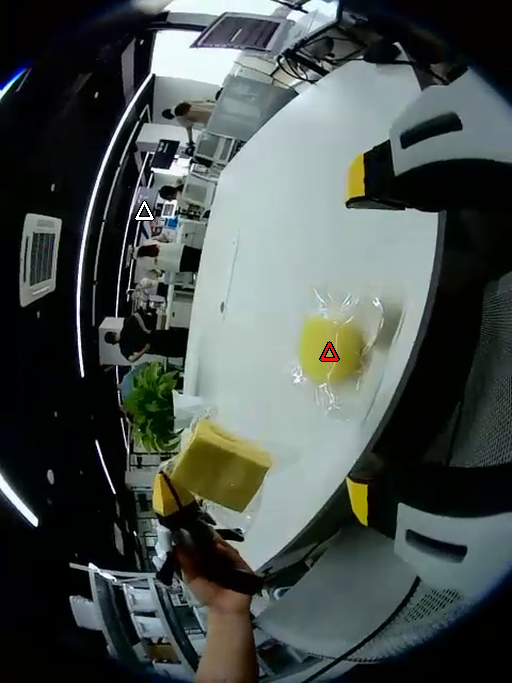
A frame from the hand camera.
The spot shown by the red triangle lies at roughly 23.6 cm from the camera.
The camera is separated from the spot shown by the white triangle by 253.6 cm.
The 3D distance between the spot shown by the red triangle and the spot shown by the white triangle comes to 335.8 cm.
